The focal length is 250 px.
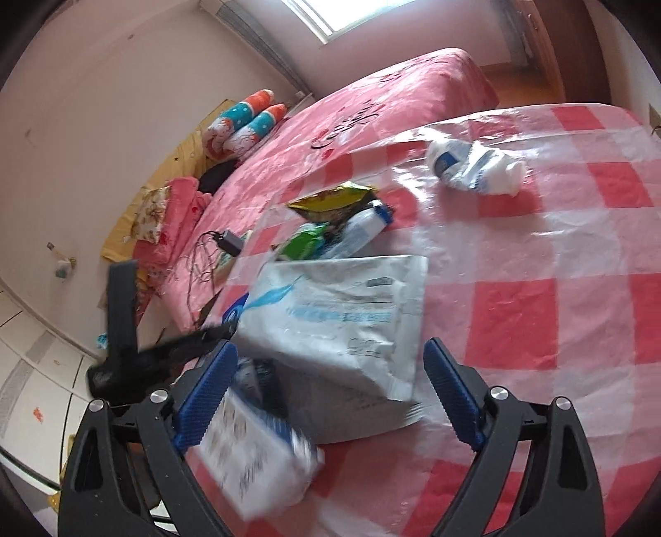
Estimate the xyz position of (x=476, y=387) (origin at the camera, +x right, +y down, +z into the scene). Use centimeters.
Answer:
(5.0, 4.0, 7.3)

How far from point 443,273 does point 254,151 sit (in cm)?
201.4

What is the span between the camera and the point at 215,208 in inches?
55.21

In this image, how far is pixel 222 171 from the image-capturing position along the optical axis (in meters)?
1.758

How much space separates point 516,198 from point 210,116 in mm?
2662

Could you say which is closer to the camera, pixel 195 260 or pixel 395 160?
pixel 395 160

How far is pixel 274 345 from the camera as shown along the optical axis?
0.521ft

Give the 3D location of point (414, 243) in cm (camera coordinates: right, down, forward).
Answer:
(6.6, -2.5, 19.9)

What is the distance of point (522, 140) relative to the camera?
0.565 feet

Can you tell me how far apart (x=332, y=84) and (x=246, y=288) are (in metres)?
2.815

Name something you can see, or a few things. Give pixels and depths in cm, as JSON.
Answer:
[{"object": "white mailer bag", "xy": [343, 314], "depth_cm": 15.7}]

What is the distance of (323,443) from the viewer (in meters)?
0.144

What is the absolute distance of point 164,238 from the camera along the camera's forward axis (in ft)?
4.480

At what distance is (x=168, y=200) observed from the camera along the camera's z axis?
4.516 feet

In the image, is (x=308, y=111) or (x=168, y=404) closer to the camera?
(x=168, y=404)

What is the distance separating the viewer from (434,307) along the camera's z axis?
0.519 feet

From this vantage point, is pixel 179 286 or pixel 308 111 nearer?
pixel 179 286

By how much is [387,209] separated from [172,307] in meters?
1.191
